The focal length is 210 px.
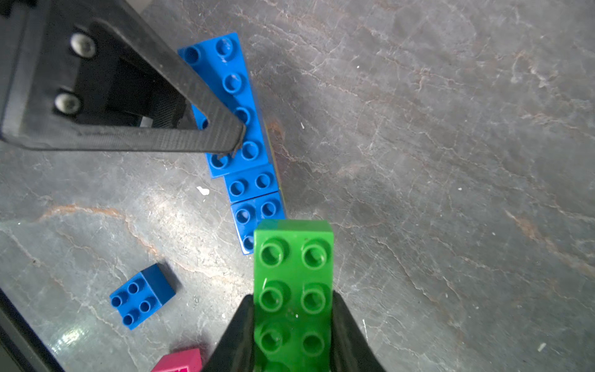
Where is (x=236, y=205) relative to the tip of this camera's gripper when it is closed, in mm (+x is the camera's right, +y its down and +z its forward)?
(-31, -41, 18)

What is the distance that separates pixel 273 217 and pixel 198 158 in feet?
0.353

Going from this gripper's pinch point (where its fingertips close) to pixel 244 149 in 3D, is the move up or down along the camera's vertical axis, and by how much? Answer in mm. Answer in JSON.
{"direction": "up", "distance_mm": 68}

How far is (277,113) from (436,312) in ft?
0.707

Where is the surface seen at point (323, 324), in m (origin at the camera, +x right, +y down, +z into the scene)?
(0.012, 0.049, 0.079)

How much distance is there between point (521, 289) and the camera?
0.182 m

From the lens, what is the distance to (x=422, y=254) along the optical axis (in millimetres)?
184

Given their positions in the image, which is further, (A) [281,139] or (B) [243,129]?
(A) [281,139]

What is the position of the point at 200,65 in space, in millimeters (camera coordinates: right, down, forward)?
(-45, -55, 103)

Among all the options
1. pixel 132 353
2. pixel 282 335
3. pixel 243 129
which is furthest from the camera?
pixel 132 353

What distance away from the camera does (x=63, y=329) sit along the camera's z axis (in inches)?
7.23

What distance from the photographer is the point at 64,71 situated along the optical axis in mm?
75

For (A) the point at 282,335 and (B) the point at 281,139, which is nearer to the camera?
(A) the point at 282,335

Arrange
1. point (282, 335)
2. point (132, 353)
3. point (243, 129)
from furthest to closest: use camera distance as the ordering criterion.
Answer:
point (132, 353) > point (243, 129) > point (282, 335)

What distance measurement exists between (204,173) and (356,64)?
166 mm

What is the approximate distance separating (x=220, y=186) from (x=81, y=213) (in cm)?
12.7

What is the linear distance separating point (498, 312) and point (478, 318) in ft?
0.059

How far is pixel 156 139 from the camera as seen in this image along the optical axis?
92mm

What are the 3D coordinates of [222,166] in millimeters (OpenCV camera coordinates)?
(-35, -9, 105)

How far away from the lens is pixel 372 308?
0.599 ft

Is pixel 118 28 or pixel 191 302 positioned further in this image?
pixel 191 302

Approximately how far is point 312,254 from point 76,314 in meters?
0.239

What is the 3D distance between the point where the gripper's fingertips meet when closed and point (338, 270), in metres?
0.099

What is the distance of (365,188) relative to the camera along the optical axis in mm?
186

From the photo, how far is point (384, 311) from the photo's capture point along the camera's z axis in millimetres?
182

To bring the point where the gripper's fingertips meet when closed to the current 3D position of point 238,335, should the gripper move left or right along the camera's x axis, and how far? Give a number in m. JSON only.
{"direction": "left", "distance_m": 0.018}

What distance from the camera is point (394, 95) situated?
0.622ft
